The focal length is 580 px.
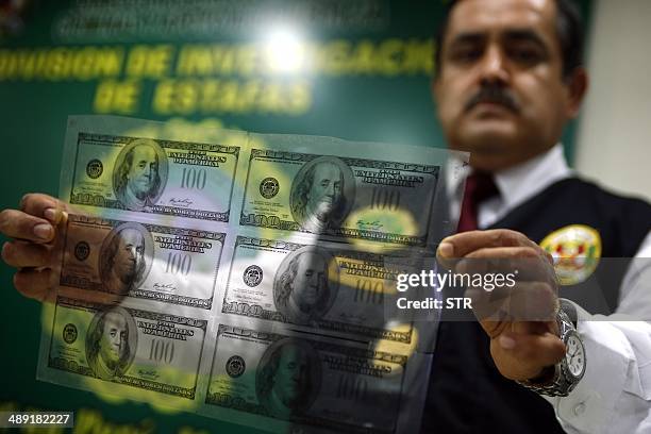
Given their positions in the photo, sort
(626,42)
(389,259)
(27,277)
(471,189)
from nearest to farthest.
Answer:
(389,259), (27,277), (471,189), (626,42)

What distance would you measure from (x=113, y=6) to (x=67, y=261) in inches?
30.2

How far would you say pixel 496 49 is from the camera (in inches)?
34.3

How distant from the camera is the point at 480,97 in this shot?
0.86 m

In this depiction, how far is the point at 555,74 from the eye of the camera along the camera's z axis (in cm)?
93

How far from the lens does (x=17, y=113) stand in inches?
32.4

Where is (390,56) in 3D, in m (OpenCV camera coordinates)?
(0.14, -0.34, 1.23)

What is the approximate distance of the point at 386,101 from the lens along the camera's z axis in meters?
1.20

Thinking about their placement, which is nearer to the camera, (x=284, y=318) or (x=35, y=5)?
(x=284, y=318)

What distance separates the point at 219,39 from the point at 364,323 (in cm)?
97

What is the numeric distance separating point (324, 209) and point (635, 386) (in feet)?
1.04

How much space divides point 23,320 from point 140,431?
0.16 m

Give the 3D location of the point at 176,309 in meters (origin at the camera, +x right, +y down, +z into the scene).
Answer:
(-0.12, 0.08, 0.49)

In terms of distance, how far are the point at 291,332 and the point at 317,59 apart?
0.89 m

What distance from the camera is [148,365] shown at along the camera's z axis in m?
0.50

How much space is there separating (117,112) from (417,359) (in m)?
0.67

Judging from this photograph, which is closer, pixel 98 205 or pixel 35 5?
pixel 98 205

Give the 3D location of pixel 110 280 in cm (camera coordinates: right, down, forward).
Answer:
(-19, 6, 51)

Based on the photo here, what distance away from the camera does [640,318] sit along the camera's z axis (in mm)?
517

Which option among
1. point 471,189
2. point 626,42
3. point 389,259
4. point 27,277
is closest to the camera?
point 389,259

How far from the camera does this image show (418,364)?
1.47 ft

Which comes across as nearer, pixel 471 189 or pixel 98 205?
pixel 98 205

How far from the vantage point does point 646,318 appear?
52cm
